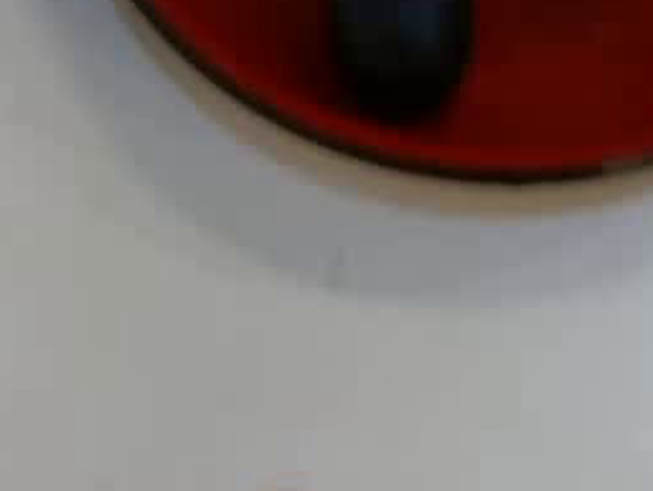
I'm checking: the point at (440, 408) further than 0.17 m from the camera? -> yes
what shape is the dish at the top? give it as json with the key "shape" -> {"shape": "round"}
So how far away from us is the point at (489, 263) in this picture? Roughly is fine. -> around 0.39 m
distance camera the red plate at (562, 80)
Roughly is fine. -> around 0.39 m
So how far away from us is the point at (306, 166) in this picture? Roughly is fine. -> around 0.41 m
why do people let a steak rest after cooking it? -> resting lets the juices settle back into the meat so less runs out when you cut it.
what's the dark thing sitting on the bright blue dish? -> the dish is red, not blue
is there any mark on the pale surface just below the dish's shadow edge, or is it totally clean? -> a faint thin dark streak
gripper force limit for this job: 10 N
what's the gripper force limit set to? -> the gripper force limit is set to 10 N.
